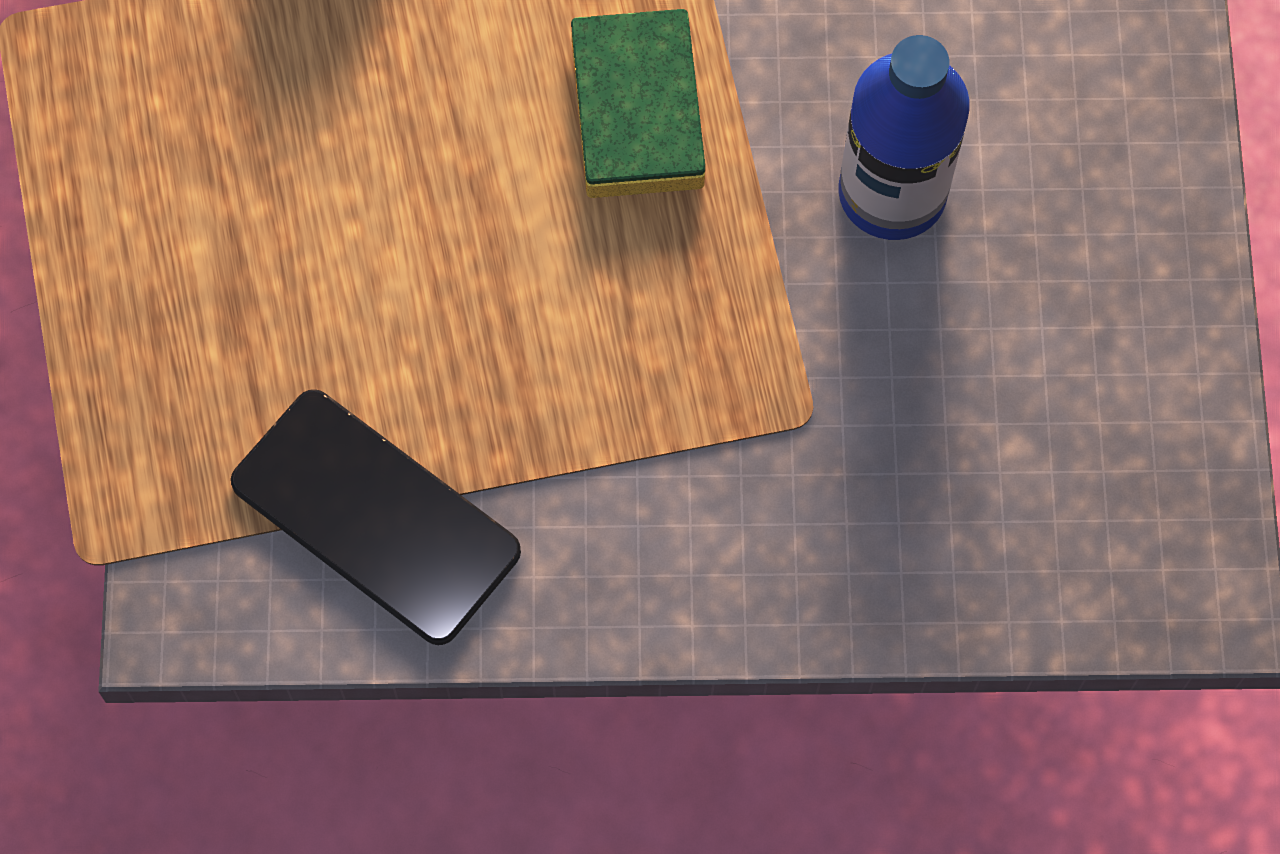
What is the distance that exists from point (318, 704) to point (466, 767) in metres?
0.12

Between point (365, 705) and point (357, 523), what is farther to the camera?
point (365, 705)

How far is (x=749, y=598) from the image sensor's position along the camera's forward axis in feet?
5.02

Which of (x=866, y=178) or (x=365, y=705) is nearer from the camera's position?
(x=866, y=178)

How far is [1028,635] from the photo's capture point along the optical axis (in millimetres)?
1523

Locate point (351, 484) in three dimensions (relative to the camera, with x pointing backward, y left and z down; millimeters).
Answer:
(-1538, 155, 31)

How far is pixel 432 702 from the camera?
218.2cm

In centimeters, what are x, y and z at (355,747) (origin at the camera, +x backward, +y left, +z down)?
(-217.0, 21.6, 24.3)

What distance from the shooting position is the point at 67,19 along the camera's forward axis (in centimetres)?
164.4

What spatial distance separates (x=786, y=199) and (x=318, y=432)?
29.5cm

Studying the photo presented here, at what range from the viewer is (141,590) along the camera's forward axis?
1.53 m

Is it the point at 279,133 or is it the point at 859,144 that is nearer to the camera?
the point at 859,144

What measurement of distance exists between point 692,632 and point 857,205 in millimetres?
257

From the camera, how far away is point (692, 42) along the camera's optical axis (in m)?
1.64

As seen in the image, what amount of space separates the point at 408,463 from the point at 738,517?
18.1 centimetres

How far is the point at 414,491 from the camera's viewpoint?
153.7cm

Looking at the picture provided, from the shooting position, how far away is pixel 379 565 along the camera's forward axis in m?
1.52
